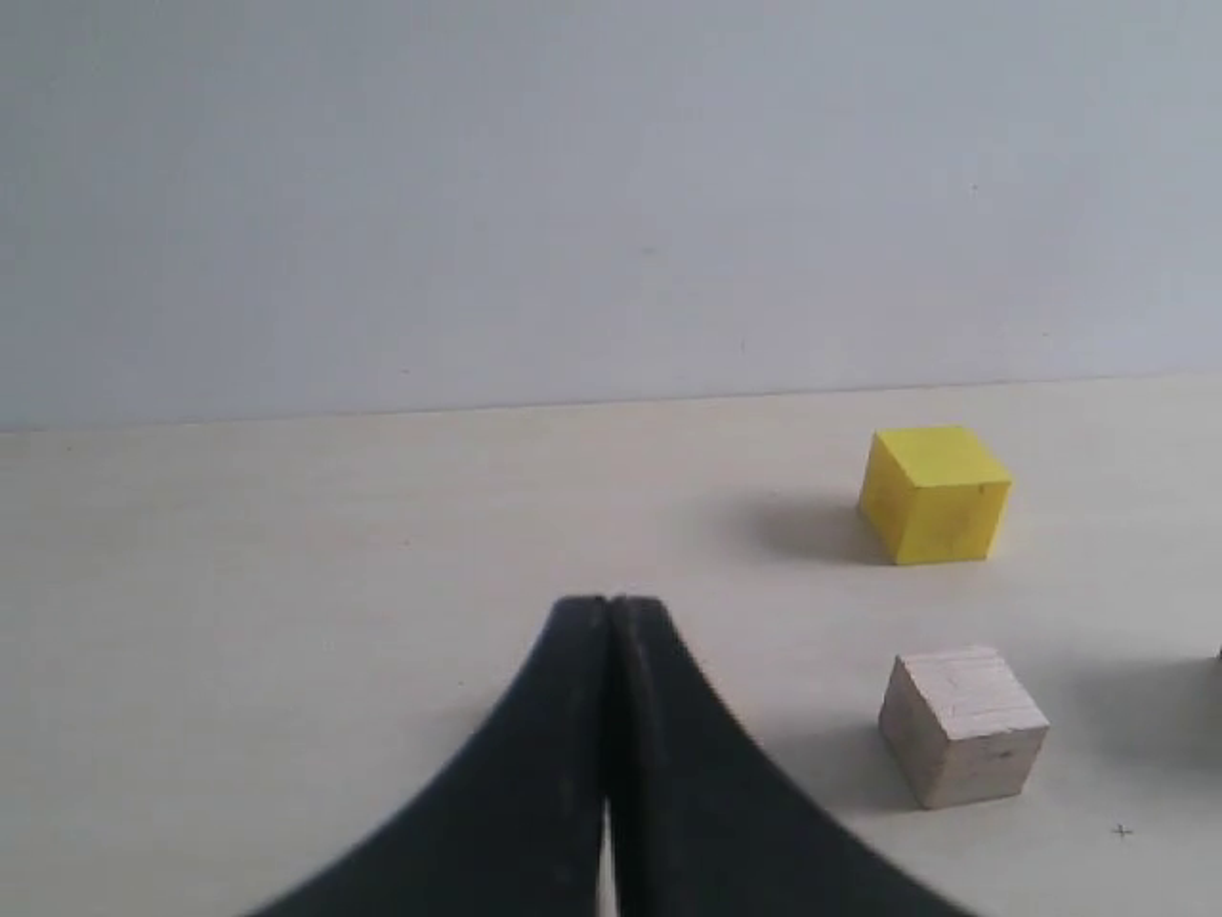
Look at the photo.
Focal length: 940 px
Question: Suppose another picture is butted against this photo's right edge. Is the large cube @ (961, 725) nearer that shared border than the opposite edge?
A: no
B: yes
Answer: B

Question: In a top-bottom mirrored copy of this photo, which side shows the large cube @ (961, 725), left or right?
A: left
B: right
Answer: B

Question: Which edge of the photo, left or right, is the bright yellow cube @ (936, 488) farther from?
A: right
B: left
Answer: B

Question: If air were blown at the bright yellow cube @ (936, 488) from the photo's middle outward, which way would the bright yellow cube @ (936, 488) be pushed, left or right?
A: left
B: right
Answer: B

